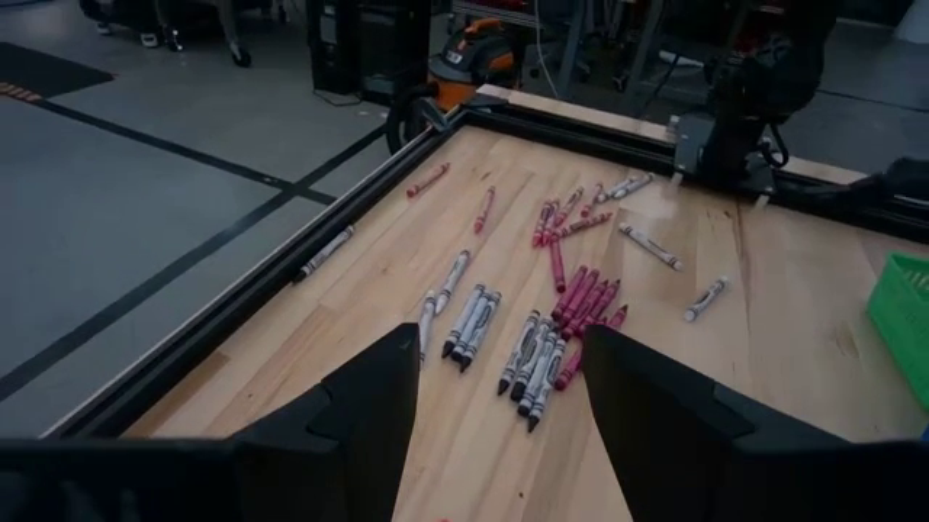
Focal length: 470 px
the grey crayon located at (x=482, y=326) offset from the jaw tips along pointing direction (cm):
24.8
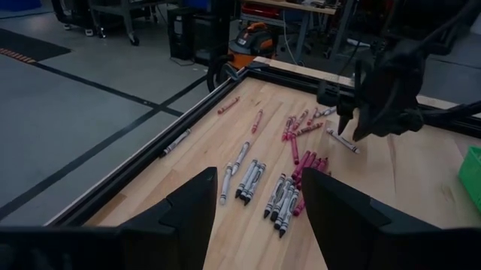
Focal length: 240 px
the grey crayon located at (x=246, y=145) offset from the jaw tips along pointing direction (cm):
32.4
